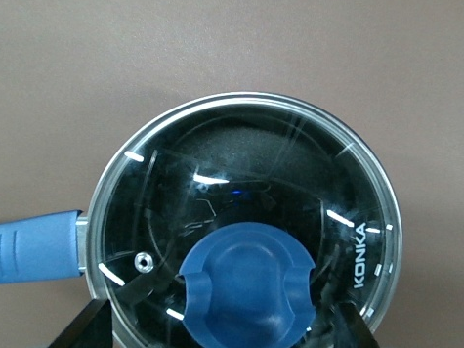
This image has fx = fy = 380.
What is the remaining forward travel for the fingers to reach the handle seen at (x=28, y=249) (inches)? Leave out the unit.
2.1
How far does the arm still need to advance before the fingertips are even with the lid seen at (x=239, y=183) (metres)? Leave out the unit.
0.046
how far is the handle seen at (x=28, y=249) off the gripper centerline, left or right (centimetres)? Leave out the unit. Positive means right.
-11.6
